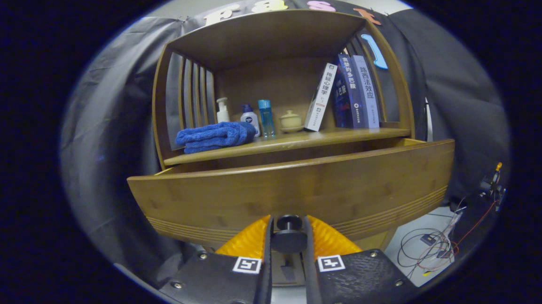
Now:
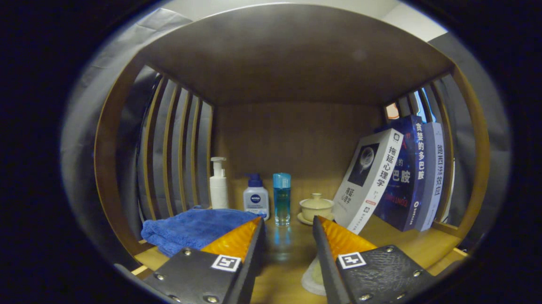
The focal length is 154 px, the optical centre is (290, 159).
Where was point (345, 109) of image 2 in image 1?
[306, 60]
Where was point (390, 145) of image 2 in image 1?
[327, 71]
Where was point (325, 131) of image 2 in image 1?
[293, 75]
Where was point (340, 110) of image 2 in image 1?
[302, 61]
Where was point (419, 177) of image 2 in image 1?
[351, 87]
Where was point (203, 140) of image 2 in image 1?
[210, 97]
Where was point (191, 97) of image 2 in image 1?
[199, 68]
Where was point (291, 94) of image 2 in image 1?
[265, 55]
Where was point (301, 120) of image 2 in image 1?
[274, 71]
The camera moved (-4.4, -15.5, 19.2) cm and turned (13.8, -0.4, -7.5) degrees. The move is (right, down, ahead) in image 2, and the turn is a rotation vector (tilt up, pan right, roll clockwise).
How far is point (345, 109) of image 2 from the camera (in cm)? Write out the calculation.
Same point in image 1: (306, 60)
Lens distortion: too large to triangulate
Depth by eye ≈ 42.5 cm
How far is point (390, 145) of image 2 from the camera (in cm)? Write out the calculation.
Same point in image 1: (327, 71)
Lens distortion: too large to triangulate
Depth by eye ≈ 24.6 cm
